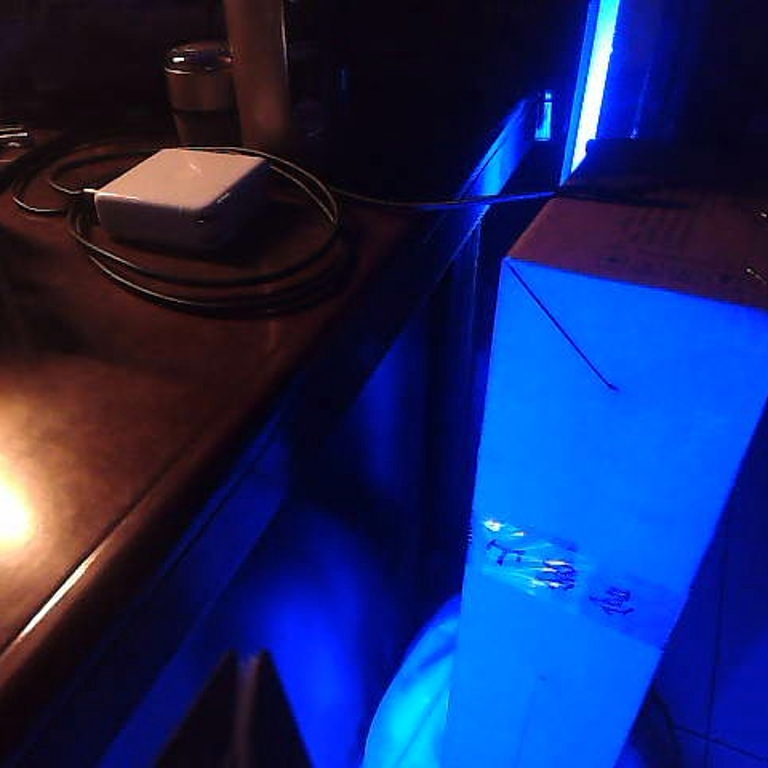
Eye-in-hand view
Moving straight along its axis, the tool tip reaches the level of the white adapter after 33.6 cm.
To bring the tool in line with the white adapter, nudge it left.
